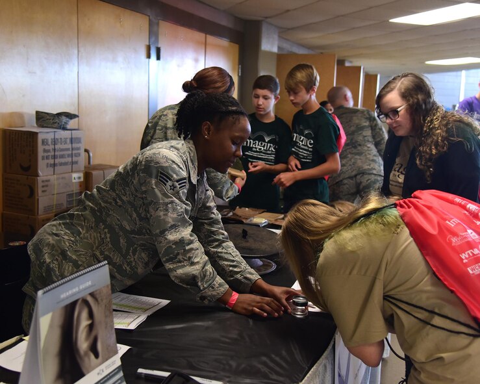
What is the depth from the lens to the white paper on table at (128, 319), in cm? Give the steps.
Edge pixels: (113, 313), (147, 317)
Real size across the line of sight ≈ 8.9 cm
Size in the image = √((147 − 113)² + (317 − 313)²) = 34 px
Focal length ≈ 440 px
Depth = focal length × real size / size in the image = 440 × 8.9 / 34 = 115.2 cm
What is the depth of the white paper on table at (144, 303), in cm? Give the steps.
Edge pixels: (112, 295), (167, 303)
Real size across the line of sight ≈ 16.1 cm
Size in the image = √((167 − 112)² + (303 − 295)²) = 56 px
Depth = focal length × real size / size in the image = 440 × 16.1 / 56 = 126.5 cm
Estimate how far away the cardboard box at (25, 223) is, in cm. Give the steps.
Edge pixels: (2, 215), (53, 217)
Real size across the line of sight ≈ 28.3 cm
Size in the image = √((53 − 2)² + (217 − 215)²) = 51 px
Depth = focal length × real size / size in the image = 440 × 28.3 / 51 = 244.2 cm
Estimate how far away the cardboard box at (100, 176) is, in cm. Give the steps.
Edge pixels: (85, 191), (116, 165)
Real size across the line of sight ≈ 24.5 cm
Size in the image = √((116 − 85)² + (191 − 165)²) = 40 px
Depth = focal length × real size / size in the image = 440 × 24.5 / 40 = 269.5 cm
